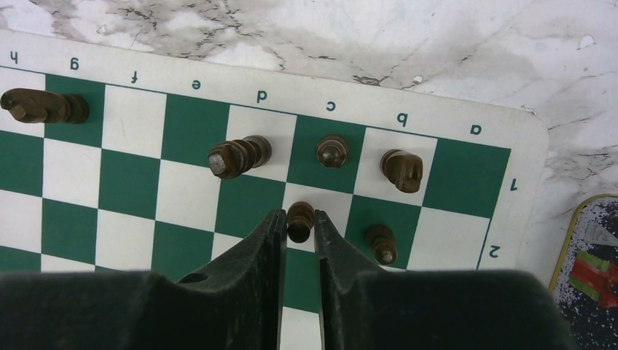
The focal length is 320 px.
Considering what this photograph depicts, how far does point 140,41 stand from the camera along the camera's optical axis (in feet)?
0.57

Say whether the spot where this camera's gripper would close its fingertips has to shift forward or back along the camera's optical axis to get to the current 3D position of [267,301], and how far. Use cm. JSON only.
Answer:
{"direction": "back", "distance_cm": 5.8}

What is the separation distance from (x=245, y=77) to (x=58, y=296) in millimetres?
152

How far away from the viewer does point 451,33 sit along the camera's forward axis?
0.513 feet

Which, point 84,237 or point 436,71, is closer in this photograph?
point 436,71

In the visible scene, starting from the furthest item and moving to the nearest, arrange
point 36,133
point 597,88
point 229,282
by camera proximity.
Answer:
1. point 36,133
2. point 597,88
3. point 229,282

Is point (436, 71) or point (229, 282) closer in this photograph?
point (229, 282)

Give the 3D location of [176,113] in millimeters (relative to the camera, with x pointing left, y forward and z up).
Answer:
(75, 176, 35)

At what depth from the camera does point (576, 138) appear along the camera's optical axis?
6.19 inches

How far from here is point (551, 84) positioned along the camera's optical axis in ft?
0.51

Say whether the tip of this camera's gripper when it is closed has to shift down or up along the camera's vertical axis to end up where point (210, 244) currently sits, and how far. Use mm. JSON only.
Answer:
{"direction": "down", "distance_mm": 21}

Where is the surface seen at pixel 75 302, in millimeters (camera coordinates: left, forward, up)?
(24, 32, -13)

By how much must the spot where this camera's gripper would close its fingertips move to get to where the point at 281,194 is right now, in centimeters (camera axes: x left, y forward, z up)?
(1.1, 2.7, 0.9)

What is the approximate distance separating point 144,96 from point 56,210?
0.305ft

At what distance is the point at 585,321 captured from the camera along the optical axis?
14.4 centimetres

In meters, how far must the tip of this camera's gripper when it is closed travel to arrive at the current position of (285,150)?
0.04

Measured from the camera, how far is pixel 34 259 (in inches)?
7.87

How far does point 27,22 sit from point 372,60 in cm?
19.6

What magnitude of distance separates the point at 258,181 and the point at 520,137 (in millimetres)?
139

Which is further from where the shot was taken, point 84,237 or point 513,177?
point 84,237

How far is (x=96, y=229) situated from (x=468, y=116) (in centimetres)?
22.3

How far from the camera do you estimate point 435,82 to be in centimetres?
16.0

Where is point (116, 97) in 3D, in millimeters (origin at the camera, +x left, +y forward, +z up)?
(111, 178, 45)

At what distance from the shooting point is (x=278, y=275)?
0.12 m

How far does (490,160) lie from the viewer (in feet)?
0.53

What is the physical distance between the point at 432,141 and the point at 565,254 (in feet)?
0.30

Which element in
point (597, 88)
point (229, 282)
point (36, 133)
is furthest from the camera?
point (36, 133)
